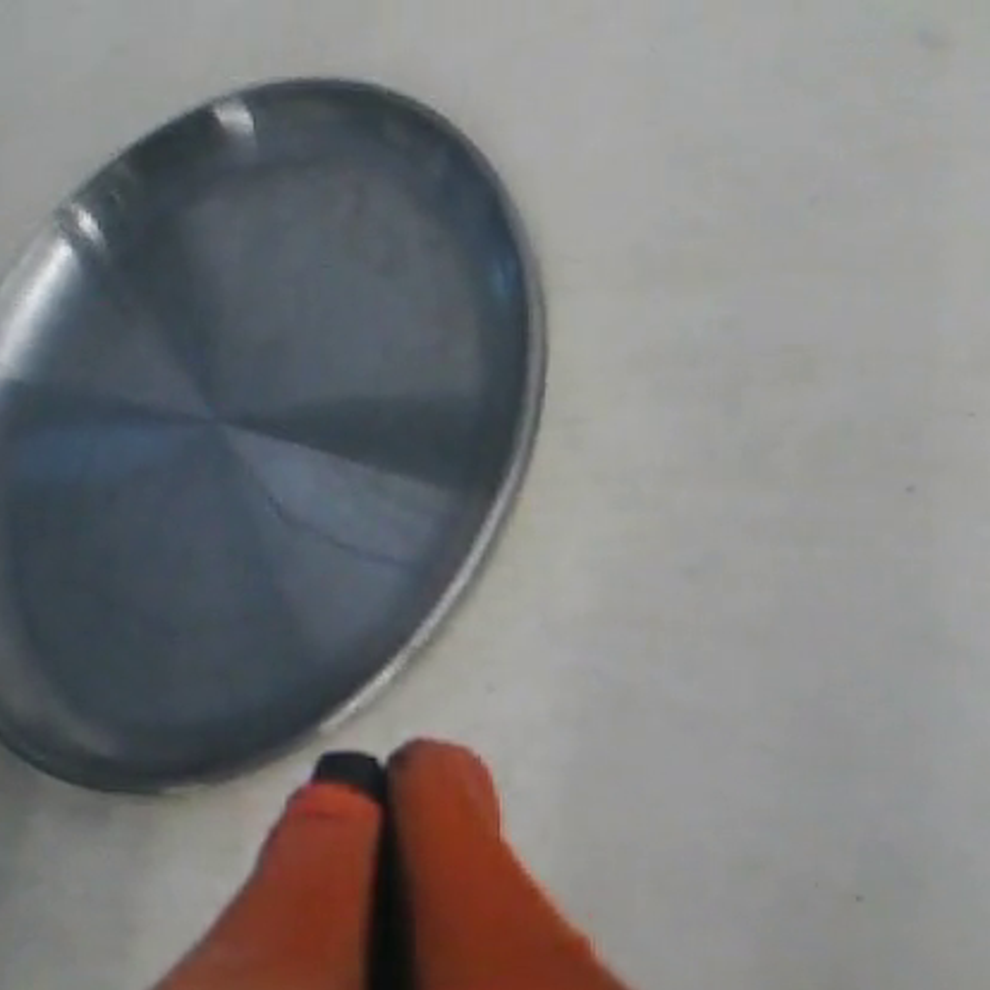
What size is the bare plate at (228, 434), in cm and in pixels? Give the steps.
True span ~ 26.5 cm
Edges: (5, 742), (461, 134)
Apparent span = sqrt((461 - 5)**2 + (742 - 134)**2) = 760 px
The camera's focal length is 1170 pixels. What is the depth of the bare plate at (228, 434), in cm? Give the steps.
Distance = focal length * true span / apparent span = 1170 * 26.5 / 760 = 40.8 cm
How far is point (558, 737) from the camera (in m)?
0.33
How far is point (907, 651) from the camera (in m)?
0.29
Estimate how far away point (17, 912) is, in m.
0.40
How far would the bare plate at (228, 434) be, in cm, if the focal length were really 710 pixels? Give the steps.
Distance = focal length * true span / apparent span = 710 * 26.5 / 760 = 24.8 cm
